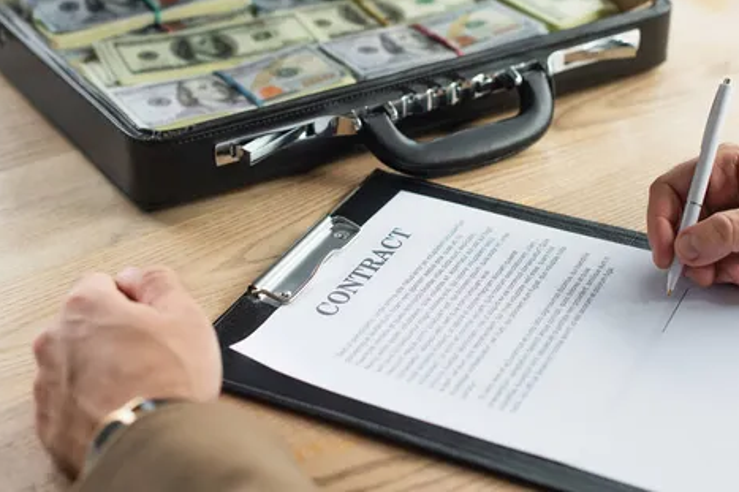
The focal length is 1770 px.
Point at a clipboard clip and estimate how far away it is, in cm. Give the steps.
Position in the image: (304, 260)
Edge pixels: (260, 298), (348, 220)
Apparent size = sqrt((348 - 260)**2 + (298 - 220)**2) = 118 px
True size ~ 6.8 cm
Distance from the camera = focal length * true size / apparent size = 1770 * 6.8 / 118 = 102.0 cm
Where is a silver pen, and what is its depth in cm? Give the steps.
Position in the image: (701, 174)
Edge pixels: (668, 293), (728, 79)
Apparent size = sqrt((728 - 668)**2 + (293 - 79)**2) = 222 px
True size ~ 12.6 cm
Distance from the camera = focal length * true size / apparent size = 1770 * 12.6 / 222 = 100.5 cm
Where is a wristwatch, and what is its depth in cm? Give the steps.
Position in the image: (119, 424)
Edge pixels: (83, 467), (165, 399)
Apparent size = sqrt((165 - 83)**2 + (467 - 399)**2) = 107 px
True size ~ 5.1 cm
Distance from the camera = focal length * true size / apparent size = 1770 * 5.1 / 107 = 84.4 cm
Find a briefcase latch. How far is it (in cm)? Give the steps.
Position in the image: (284, 140)
Edge pixels: (214, 157), (360, 121)
Apparent size = sqrt((360 - 214)**2 + (157 - 121)**2) = 150 px
True size ~ 9.2 cm
Distance from the camera = focal length * true size / apparent size = 1770 * 9.2 / 150 = 108.6 cm
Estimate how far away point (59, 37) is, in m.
1.229
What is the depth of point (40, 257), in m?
1.034
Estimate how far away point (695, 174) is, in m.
1.006
